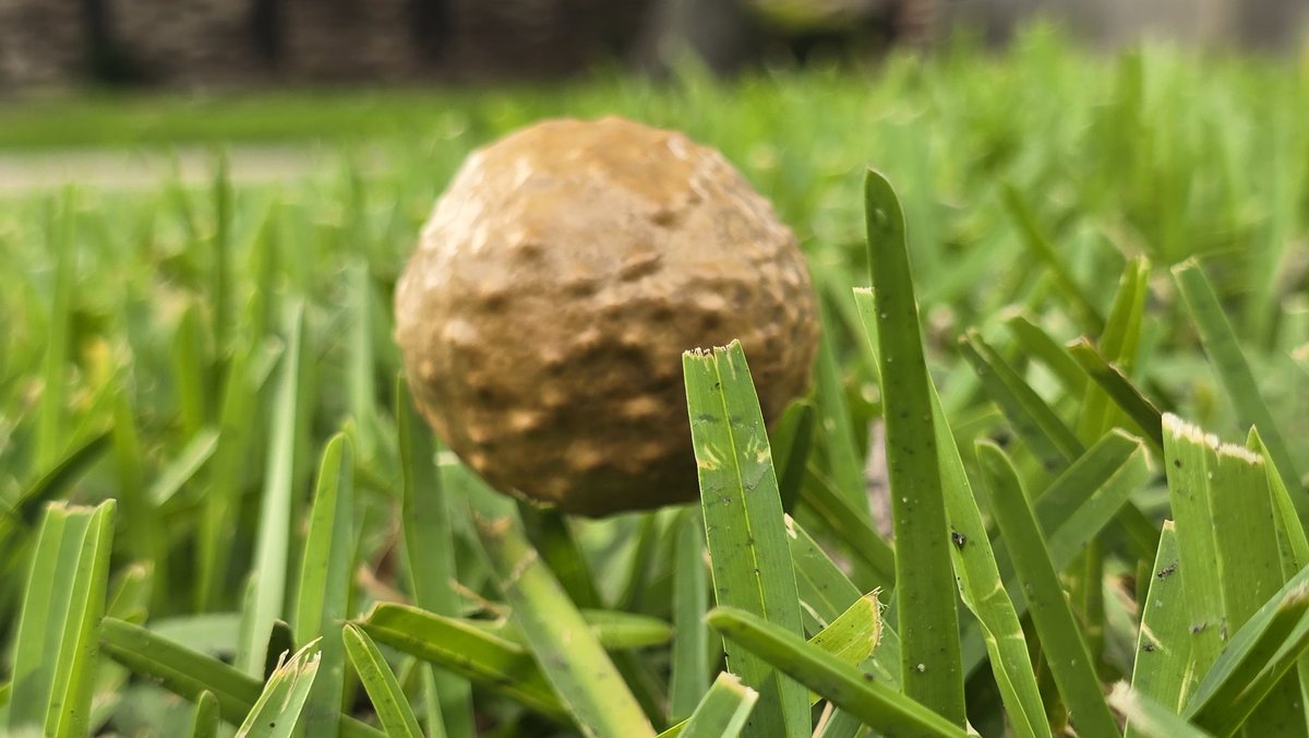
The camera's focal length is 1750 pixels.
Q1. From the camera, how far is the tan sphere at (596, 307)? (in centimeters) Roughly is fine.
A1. 19

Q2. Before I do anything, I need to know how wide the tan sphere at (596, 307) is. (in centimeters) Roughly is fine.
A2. 5

